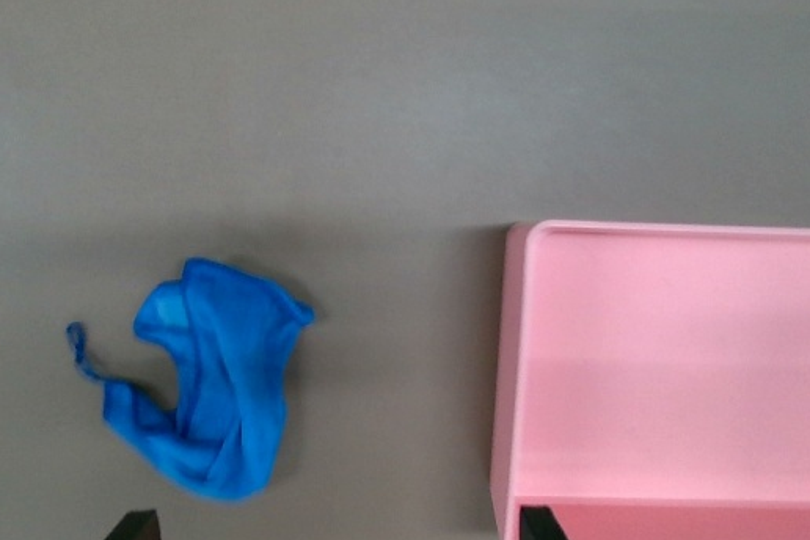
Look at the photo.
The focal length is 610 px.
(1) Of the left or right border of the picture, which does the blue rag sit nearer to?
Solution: left
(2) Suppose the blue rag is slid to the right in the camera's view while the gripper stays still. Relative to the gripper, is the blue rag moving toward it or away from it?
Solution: toward it
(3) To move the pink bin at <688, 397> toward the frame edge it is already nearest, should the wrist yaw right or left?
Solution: left
